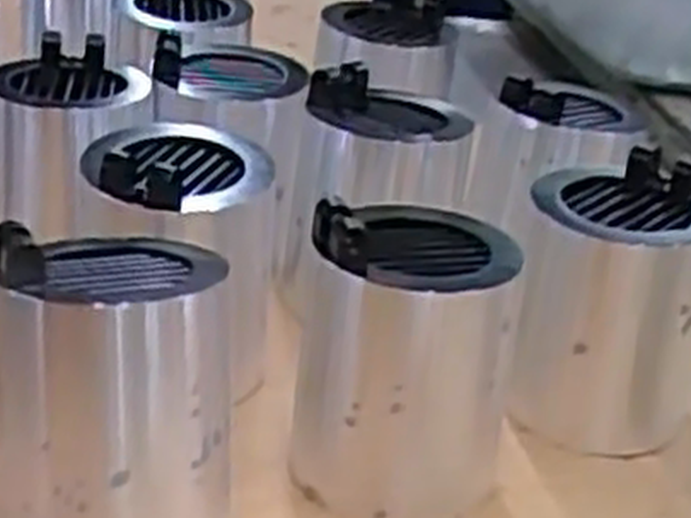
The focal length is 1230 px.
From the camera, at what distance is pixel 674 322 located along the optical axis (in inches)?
21.99

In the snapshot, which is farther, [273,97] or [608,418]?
[273,97]

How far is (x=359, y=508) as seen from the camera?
0.52m

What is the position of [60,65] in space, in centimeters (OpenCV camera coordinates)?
(-15.6, -10.6, 67.3)

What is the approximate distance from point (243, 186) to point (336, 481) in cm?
13.6

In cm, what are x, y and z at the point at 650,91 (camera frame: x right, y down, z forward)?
(23.7, -13.0, 97.2)

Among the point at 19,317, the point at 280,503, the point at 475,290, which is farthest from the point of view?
the point at 280,503

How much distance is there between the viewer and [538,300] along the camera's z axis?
56.2 cm

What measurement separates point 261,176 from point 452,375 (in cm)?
12.9

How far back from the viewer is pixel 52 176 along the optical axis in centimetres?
63.0

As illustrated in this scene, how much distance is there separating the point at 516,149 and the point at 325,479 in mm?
240

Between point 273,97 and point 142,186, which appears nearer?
point 142,186

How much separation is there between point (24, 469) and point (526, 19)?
0.85 metres

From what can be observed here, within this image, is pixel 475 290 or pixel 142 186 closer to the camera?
pixel 475 290

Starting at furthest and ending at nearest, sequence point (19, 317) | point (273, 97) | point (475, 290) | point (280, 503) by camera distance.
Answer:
1. point (273, 97)
2. point (280, 503)
3. point (475, 290)
4. point (19, 317)

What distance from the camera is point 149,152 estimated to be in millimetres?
584

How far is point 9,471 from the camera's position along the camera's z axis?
0.45 m

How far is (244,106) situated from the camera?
64.2 centimetres

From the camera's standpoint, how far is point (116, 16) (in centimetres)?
76.6

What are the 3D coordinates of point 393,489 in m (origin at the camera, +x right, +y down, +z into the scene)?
(0.020, 0.099, 0.525)

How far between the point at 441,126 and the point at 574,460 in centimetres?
18.4

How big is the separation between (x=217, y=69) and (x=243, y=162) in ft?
0.51

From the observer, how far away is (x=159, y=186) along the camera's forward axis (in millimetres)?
531
